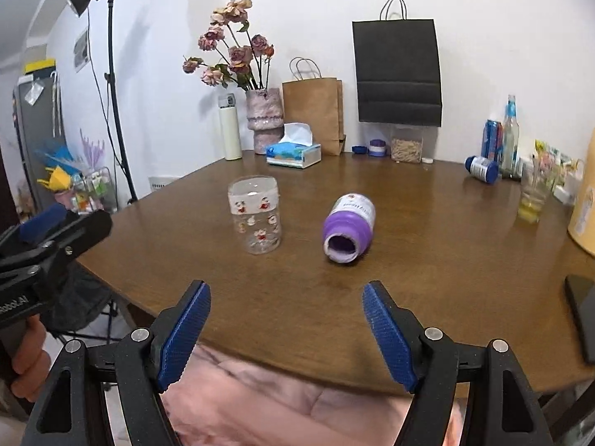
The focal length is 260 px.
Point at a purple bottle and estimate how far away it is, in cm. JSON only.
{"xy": [348, 228], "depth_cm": 28.5}
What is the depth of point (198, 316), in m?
0.096
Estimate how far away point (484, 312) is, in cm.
19.7
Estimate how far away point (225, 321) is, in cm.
23.8
